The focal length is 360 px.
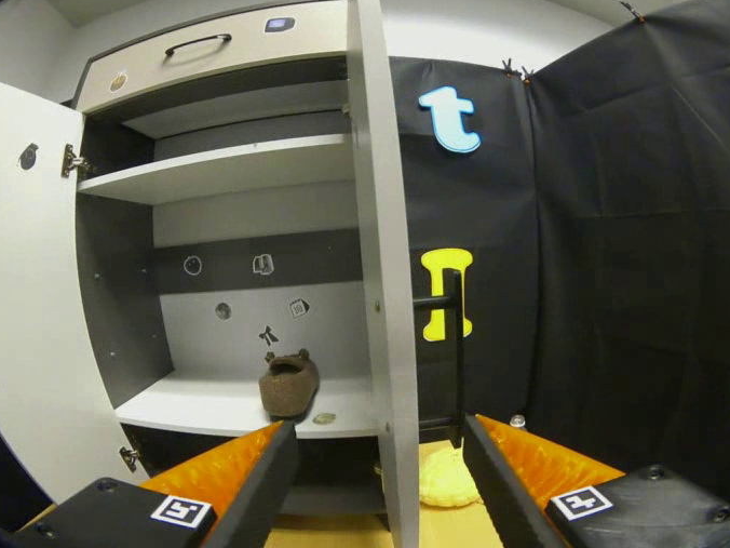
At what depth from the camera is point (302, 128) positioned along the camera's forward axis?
0.66 m

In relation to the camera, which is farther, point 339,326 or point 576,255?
point 576,255

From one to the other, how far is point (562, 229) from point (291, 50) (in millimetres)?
962

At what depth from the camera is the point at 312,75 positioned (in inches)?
18.29

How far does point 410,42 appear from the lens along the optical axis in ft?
3.41

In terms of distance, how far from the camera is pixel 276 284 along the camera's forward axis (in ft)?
2.36

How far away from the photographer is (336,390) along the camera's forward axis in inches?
23.58

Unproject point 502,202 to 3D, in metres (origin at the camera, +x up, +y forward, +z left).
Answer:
(0.268, 1.065, -0.456)

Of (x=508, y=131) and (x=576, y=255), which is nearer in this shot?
(x=576, y=255)

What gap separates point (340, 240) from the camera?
71.9 centimetres

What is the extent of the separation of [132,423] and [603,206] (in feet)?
4.04

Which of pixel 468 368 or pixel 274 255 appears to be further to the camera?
pixel 468 368

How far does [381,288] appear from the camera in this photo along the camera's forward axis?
18.2 cm

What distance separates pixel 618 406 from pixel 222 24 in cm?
133.4

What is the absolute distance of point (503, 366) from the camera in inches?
43.52

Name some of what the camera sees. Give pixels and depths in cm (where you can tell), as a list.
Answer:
- shelf (198, 409): 51.8 cm
- drawer (208, 52): 38.5 cm
- black handle (453, 338)

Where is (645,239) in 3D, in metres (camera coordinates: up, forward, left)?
(0.096, 0.655, -0.698)

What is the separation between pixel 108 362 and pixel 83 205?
0.31 metres
